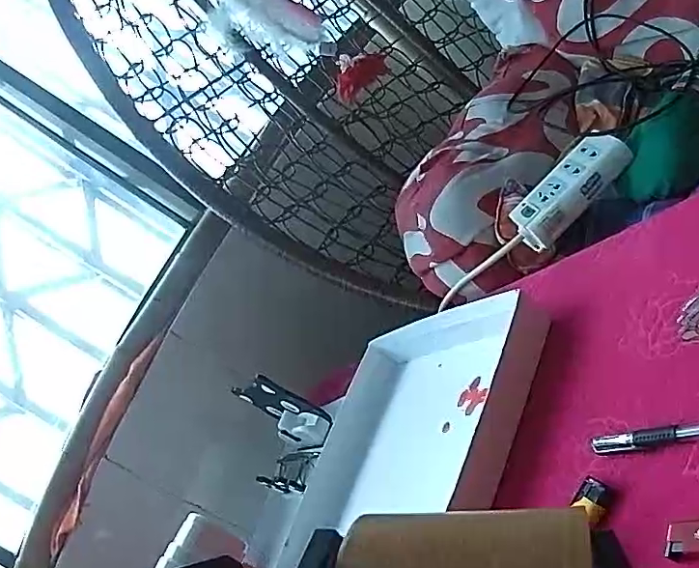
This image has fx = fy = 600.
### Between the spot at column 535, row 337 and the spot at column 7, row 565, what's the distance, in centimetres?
approx 86.6 cm

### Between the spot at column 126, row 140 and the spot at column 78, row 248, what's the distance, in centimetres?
approx 21.2 cm

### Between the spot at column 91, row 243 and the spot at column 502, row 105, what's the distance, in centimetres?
approx 76.5 cm

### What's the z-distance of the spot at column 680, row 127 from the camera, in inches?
Maybe 18.1 in.

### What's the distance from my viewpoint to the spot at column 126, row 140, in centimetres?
Roughly 101.5 cm.

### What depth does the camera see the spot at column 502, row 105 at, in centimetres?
I'd estimate 69.6 cm.

